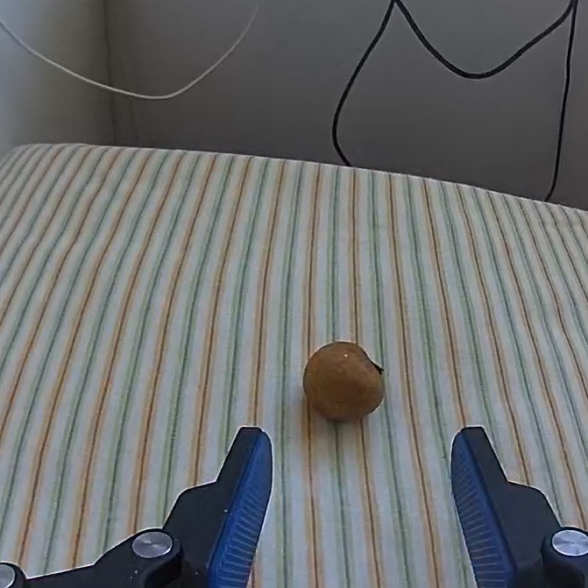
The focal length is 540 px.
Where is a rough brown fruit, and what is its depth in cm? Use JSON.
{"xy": [340, 375], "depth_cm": 17.1}
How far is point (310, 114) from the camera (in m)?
0.45
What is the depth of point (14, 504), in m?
0.14
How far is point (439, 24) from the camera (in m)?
0.39
